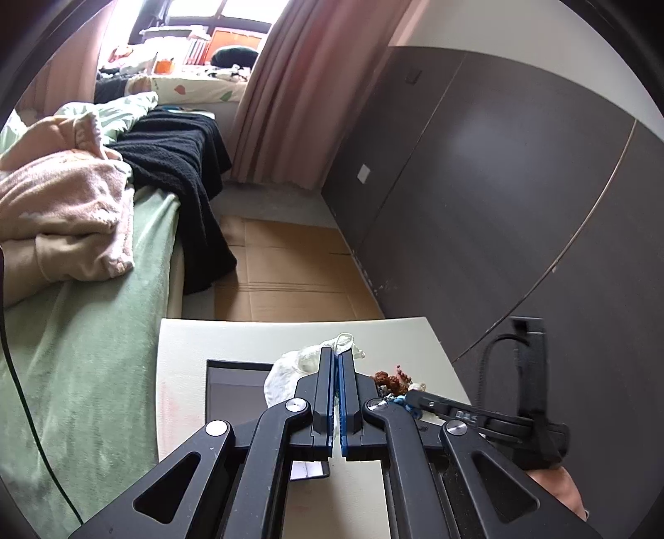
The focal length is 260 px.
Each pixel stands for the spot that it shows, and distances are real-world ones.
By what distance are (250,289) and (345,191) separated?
0.841m

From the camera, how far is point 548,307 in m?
0.480

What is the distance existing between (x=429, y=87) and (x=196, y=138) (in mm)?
962

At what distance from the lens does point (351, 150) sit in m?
1.349

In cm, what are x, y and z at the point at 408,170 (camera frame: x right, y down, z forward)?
(30.9, -49.4, 96.0)

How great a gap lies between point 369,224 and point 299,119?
2.398 feet

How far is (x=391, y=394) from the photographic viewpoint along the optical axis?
30.0 cm

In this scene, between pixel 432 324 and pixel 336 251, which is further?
pixel 336 251

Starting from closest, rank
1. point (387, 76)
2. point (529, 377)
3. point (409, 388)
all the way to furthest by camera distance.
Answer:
point (529, 377) < point (409, 388) < point (387, 76)

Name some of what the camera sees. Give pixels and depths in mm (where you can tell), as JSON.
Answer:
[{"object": "box", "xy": [236, 385], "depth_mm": 249}, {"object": "sheer white gauze pouch", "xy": [307, 365]}]

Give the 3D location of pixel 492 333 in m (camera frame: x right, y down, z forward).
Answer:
(0.459, 0.130, 0.633)

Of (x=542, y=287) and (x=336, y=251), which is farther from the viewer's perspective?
(x=336, y=251)

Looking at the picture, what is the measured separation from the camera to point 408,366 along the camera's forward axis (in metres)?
0.363

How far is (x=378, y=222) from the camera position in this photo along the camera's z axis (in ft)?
3.747

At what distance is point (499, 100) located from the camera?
0.537 metres

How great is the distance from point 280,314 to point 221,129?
3.615ft

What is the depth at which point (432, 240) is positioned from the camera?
2.808ft

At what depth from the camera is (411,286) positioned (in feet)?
3.101
